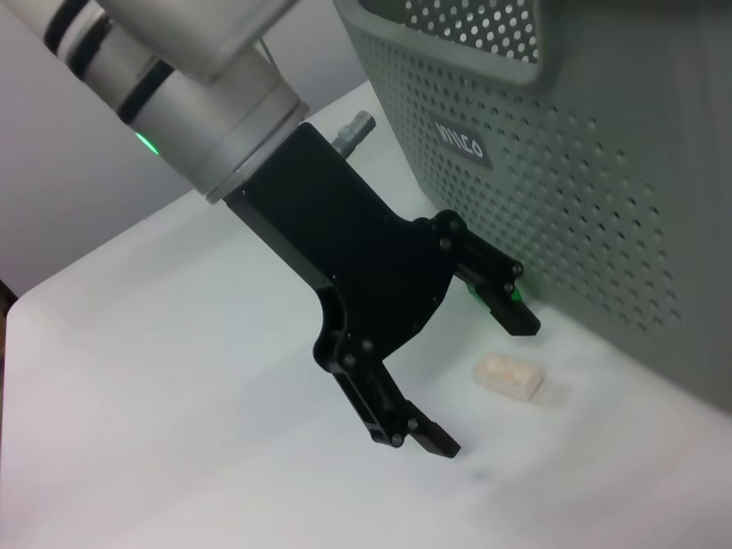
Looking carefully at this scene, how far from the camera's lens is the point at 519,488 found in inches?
12.01

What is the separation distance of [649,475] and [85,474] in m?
0.334

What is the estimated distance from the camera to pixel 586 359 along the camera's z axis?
34.2 cm

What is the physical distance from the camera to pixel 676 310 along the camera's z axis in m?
0.262

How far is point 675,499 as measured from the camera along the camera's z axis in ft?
0.899

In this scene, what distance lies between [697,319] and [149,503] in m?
0.303

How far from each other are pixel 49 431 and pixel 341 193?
0.352 metres

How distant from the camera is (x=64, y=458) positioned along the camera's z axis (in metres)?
0.461

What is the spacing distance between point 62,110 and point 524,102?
0.603 m

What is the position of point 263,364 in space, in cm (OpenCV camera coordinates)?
(-7.1, 5.5, 44.7)

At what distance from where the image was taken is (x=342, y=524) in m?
0.329

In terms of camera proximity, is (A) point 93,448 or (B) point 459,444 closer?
(B) point 459,444

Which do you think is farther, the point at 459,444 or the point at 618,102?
the point at 459,444

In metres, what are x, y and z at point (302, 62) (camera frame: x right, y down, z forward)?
(-0.078, -0.240, 0.773)

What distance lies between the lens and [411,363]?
39.1 centimetres

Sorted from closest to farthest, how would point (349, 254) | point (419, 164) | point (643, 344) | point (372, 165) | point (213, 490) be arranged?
point (349, 254) < point (643, 344) < point (213, 490) < point (419, 164) < point (372, 165)

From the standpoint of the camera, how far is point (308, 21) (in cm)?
75.4

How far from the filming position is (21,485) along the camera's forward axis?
0.456 m

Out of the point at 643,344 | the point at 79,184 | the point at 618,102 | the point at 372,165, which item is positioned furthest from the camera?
the point at 79,184

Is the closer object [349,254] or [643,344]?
[349,254]

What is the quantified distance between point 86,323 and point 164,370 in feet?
0.456

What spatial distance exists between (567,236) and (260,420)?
212 mm

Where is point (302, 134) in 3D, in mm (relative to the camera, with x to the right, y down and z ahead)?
(-24, -50, 239)
